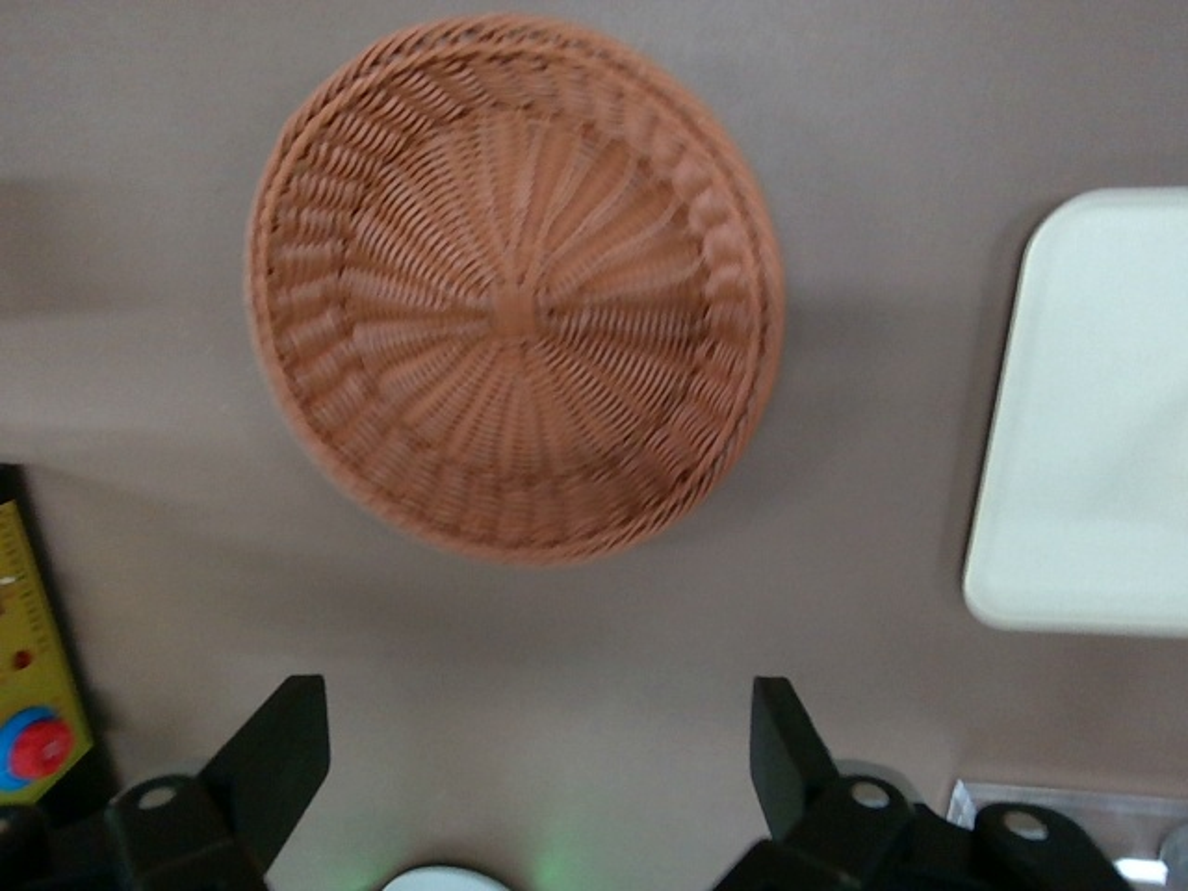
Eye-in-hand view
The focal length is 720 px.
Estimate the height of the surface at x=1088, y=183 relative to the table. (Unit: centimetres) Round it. 0 centimetres.
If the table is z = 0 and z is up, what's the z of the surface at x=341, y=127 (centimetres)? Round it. 5 centimetres.
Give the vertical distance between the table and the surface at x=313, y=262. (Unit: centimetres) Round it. 3 centimetres.
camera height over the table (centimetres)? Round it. 43 centimetres.
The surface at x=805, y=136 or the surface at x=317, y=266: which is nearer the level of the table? The surface at x=805, y=136.
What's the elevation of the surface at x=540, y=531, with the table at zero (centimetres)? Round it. 5 centimetres.
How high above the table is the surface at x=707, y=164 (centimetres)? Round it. 6 centimetres.
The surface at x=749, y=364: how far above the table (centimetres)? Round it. 6 centimetres.
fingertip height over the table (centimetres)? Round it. 30 centimetres.
